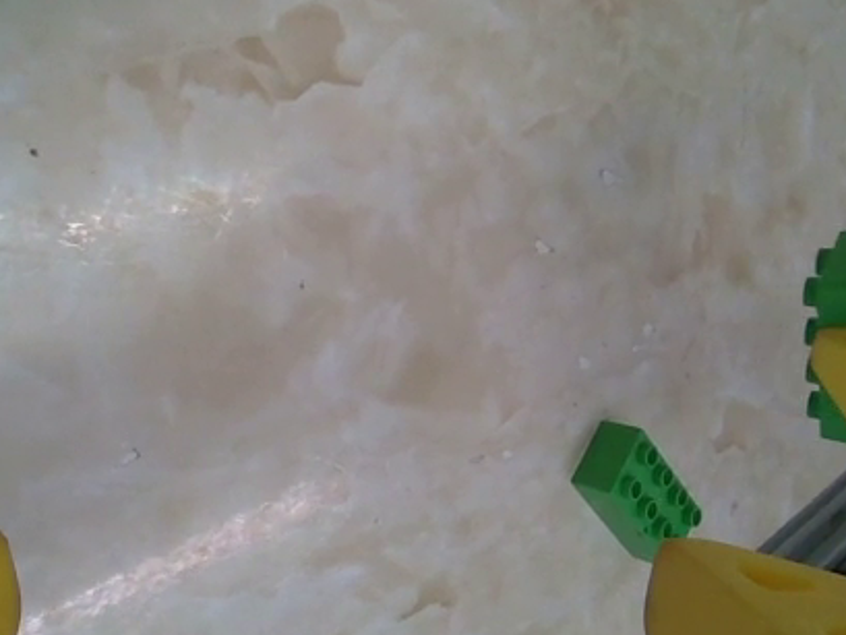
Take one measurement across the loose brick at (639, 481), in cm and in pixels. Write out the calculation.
True size ≈ 3.5 cm
Edges: (598, 515), (665, 462)
Size in pixels = √((665 − 598)² + (515 − 462)²) = 85 px
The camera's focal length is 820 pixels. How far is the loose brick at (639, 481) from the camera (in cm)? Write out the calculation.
Distance from the camera = focal length × true size ÷ size in pixels = 820 × 3.5 ÷ 85 = 33.8 cm
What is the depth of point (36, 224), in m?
0.203
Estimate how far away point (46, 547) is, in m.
0.207
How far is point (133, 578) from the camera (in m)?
0.221
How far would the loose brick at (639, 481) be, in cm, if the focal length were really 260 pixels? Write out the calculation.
Distance from the camera = focal length × true size ÷ size in pixels = 260 × 3.5 ÷ 85 = 10.7 cm
